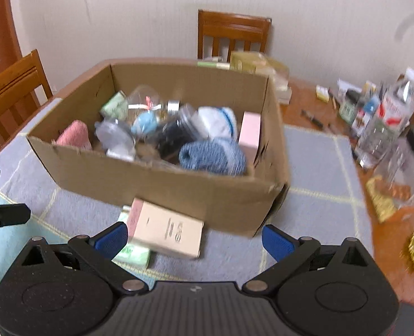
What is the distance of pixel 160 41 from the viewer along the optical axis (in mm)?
1074

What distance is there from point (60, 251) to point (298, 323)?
92 mm

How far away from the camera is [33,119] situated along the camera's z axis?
38.7 cm

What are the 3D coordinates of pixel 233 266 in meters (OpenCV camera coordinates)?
(0.031, 0.108, 0.210)

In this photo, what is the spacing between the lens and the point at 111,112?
1.083ft

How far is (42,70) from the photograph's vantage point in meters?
0.567

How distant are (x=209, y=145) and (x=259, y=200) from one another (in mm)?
114

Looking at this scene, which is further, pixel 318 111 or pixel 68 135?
pixel 318 111

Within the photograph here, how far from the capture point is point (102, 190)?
0.216 metres

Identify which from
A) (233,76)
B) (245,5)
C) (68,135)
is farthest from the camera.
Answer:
(245,5)

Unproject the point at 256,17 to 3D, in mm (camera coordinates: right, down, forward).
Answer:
(262, -777, 849)

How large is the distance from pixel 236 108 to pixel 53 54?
1.748m

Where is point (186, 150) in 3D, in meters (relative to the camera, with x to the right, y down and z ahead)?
(-0.026, -0.021, 0.255)

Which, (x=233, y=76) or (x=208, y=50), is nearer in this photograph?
(x=233, y=76)

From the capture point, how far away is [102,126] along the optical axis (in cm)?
23.1

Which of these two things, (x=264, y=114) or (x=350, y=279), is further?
(x=264, y=114)

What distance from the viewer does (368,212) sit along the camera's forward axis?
0.263m

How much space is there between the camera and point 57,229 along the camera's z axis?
0.713 ft

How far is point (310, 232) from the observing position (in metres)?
0.240

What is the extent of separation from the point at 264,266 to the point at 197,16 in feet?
3.929

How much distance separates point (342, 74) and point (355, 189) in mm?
1059

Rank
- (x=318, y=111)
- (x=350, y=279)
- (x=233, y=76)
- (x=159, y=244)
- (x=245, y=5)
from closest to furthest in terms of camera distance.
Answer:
1. (x=350, y=279)
2. (x=159, y=244)
3. (x=233, y=76)
4. (x=318, y=111)
5. (x=245, y=5)

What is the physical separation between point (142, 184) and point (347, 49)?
129.2cm
